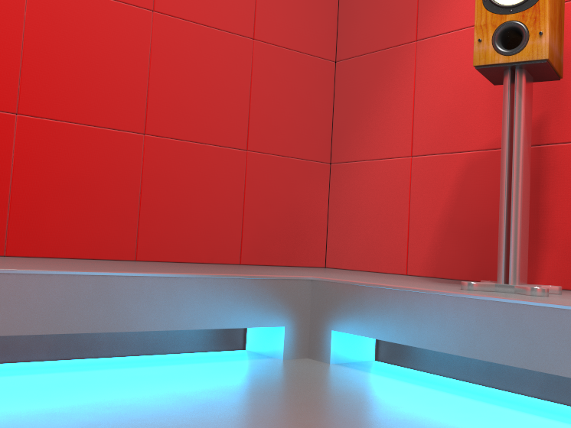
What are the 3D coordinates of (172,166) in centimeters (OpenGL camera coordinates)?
(-46, 19, -273)

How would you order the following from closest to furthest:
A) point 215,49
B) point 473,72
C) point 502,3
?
point 502,3 → point 473,72 → point 215,49

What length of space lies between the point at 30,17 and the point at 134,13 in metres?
0.41

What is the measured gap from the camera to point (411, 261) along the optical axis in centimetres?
285

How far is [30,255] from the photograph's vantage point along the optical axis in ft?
7.76

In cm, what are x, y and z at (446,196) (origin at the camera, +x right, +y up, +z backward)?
(64, 7, -274)

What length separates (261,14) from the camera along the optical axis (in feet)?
9.89

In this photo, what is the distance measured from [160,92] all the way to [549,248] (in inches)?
61.5

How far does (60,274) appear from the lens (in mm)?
1624

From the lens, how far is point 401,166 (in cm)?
293

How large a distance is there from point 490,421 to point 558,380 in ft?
1.12

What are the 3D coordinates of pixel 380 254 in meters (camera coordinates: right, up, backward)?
(0.41, -0.17, -2.99)

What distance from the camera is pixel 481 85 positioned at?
8.68 ft

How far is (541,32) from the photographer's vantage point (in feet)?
6.15

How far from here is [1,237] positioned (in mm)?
2302

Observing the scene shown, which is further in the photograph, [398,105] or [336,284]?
[398,105]

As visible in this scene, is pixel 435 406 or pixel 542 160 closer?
pixel 435 406

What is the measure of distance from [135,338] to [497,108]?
1.57 metres

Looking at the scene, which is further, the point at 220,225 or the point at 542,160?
the point at 220,225

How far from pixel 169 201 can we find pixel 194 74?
54cm

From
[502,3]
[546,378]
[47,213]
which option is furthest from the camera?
[47,213]

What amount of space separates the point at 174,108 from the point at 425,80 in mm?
1053

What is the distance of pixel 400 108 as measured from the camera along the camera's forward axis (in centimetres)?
296
